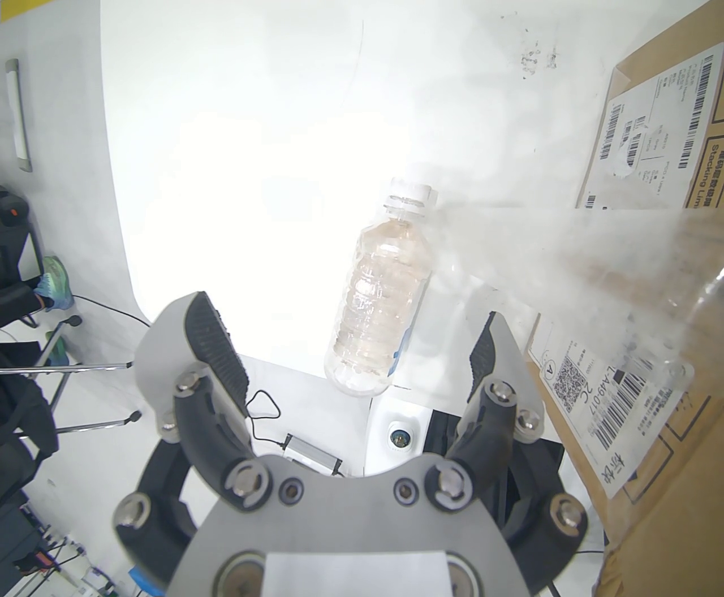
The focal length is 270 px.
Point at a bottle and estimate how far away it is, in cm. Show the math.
Position in the image: (393, 255)
Opposite edges: (355, 396), (415, 183)
Size in the image = √((415 − 355)² + (396 − 183)²) = 221 px
Actual size ≈ 17.5 cm
Distance = focal length × actual size / size in the image = 270 × 17.5 / 221 = 21.4 cm
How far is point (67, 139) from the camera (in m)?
1.008
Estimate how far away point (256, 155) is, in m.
0.246
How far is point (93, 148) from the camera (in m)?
0.991
